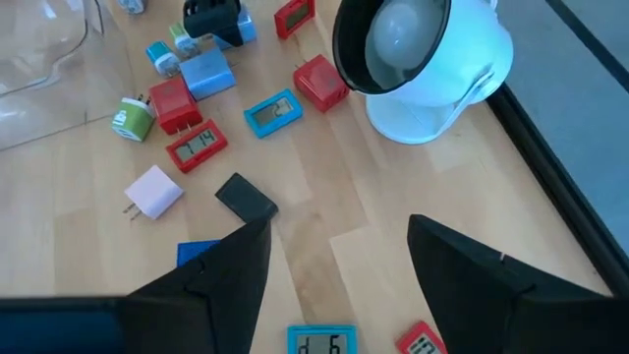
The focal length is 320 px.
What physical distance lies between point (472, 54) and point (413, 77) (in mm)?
65

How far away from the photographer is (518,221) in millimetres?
336

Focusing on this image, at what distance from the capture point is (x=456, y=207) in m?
0.344

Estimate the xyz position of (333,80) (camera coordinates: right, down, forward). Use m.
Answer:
(0.025, -0.114, 0.379)

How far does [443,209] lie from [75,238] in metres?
0.403

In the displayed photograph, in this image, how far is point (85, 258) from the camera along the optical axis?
0.338 meters

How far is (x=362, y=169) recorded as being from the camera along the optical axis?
1.197 feet

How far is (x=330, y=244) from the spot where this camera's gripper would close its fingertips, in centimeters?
23.2

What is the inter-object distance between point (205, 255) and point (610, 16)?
7.134 feet

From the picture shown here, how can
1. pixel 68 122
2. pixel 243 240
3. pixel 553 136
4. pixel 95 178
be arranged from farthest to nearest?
pixel 553 136
pixel 68 122
pixel 95 178
pixel 243 240

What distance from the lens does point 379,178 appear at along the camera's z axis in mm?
360

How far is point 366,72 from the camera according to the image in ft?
0.988

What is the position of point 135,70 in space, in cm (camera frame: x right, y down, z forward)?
(-24.1, -14.3, 42.9)

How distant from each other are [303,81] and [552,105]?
4.699 ft

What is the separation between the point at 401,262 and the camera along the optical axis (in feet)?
1.069

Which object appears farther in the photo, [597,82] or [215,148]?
[597,82]

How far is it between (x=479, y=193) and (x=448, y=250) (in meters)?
0.306

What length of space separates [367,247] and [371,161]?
0.098 metres

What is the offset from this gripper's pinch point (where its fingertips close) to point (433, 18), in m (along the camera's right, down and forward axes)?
(0.084, -0.141, 0.137)

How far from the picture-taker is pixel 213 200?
0.357 metres

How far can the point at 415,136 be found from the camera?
1.208 feet

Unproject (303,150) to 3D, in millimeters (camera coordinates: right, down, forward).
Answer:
(-12, -29, 376)

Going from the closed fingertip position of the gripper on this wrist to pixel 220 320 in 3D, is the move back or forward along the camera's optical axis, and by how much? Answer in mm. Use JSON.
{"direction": "back", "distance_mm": 45}

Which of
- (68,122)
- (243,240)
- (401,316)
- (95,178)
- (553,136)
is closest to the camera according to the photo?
(243,240)

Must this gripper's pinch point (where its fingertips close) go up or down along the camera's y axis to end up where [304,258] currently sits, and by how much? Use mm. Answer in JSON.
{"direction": "down", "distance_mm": 67}

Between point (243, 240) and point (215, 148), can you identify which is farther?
point (215, 148)

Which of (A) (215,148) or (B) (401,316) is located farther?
(A) (215,148)
